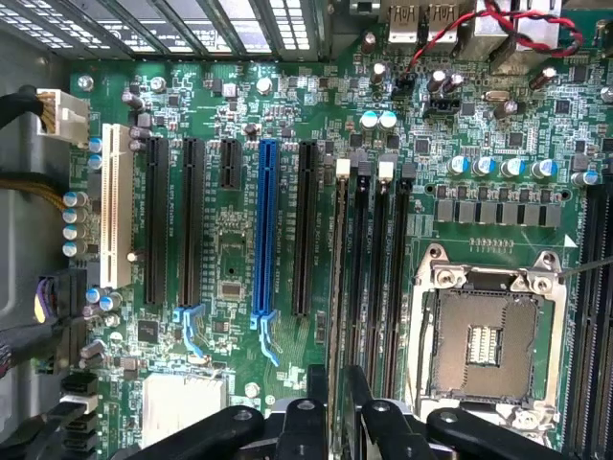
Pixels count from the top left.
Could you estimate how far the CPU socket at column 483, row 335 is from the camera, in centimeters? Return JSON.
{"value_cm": 19.5}
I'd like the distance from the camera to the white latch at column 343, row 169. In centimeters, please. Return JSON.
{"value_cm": 18.0}
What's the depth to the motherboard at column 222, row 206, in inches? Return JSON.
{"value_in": 8.1}
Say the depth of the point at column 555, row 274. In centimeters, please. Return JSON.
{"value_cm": 18.7}
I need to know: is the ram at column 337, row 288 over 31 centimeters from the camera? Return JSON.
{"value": false}
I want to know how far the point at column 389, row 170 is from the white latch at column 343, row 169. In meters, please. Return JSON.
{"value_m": 0.022}
